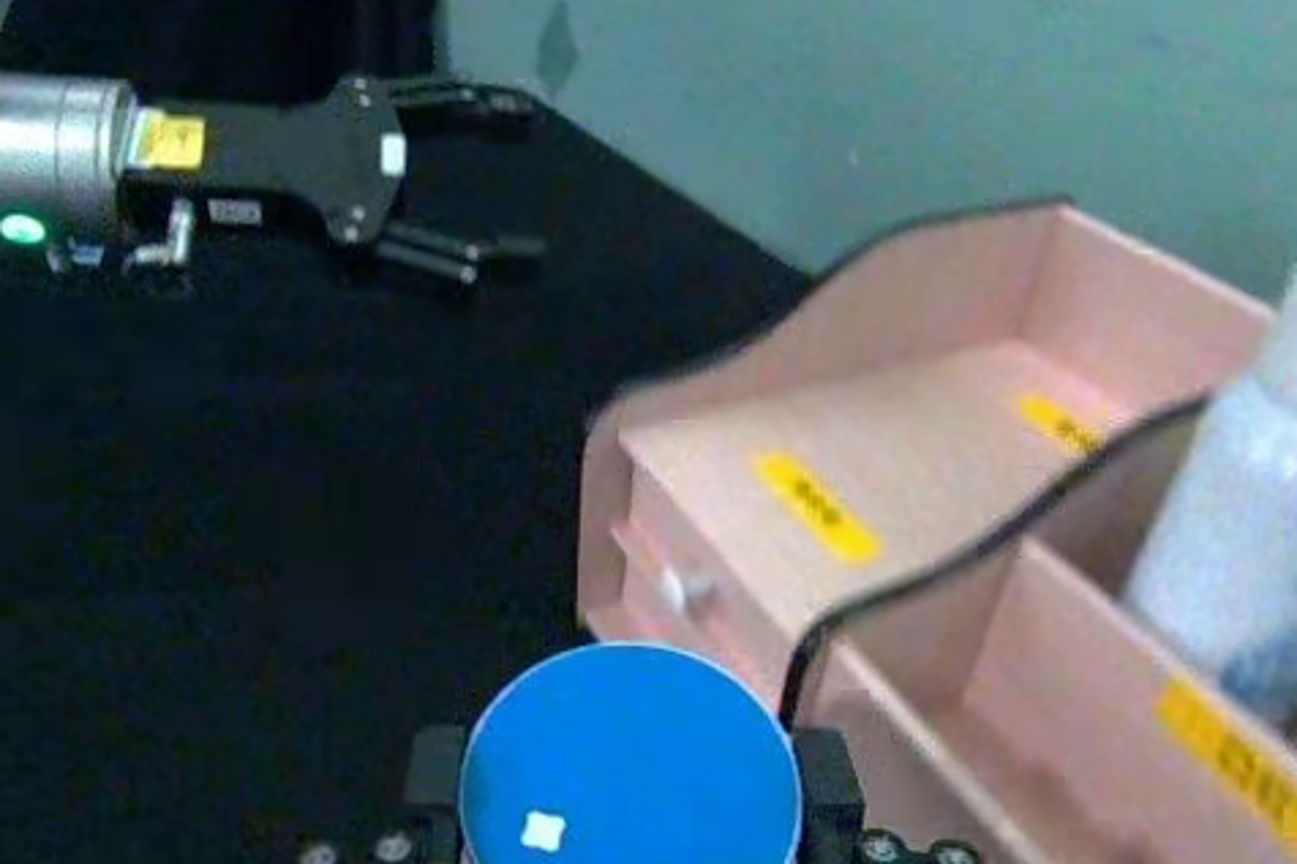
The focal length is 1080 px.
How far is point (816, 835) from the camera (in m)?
0.143
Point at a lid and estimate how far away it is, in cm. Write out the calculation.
Position in the image: (630, 802)
Opposite edges: (461, 802), (799, 802)
Size in pixels = 799 − 461 = 338 px
Actual size ≈ 4.6 cm
Distance = focal length × actual size ÷ size in pixels = 1080 × 4.6 ÷ 338 = 14.7 cm
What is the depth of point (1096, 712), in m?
0.261
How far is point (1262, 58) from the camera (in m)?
0.382
